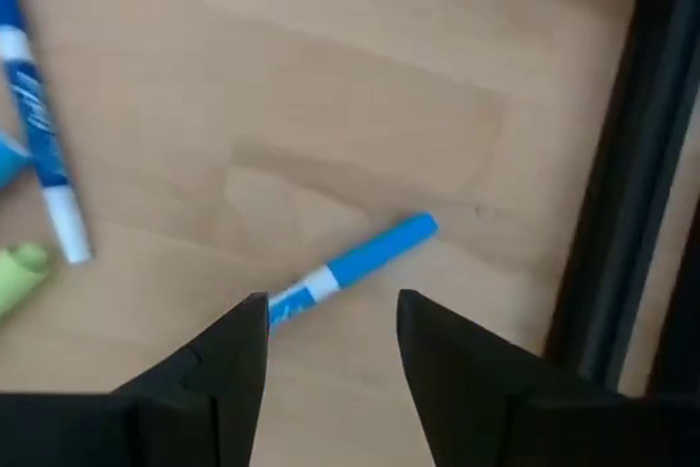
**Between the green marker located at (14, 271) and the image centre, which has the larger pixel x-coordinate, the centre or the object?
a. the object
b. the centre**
b

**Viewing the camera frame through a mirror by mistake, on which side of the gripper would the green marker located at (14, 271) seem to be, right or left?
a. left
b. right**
b

